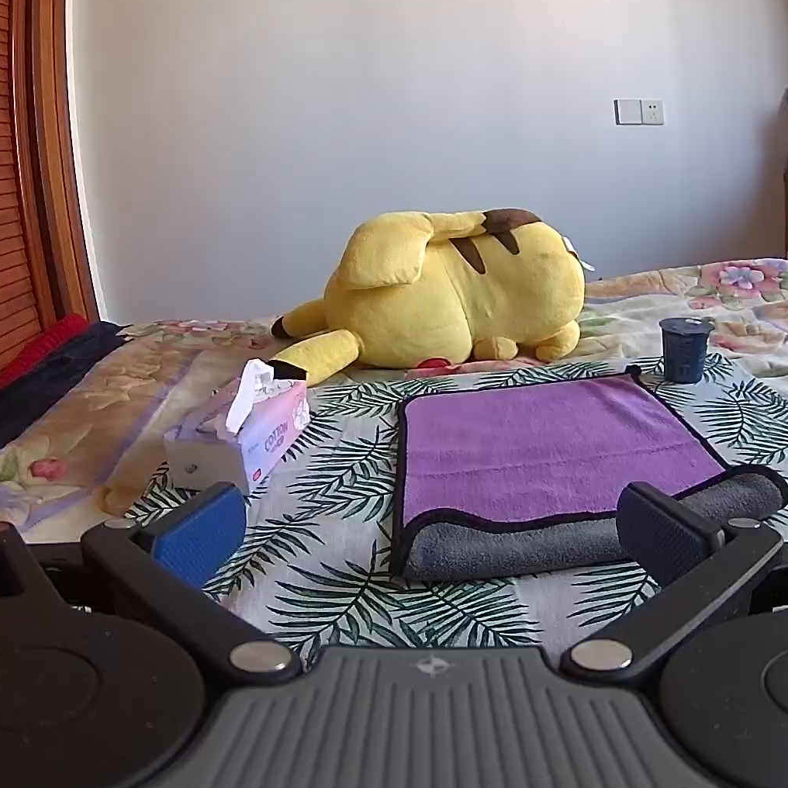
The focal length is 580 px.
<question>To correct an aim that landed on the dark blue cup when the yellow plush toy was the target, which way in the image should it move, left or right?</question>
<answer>left</answer>
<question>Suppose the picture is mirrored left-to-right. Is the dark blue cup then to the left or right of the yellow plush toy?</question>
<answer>left</answer>
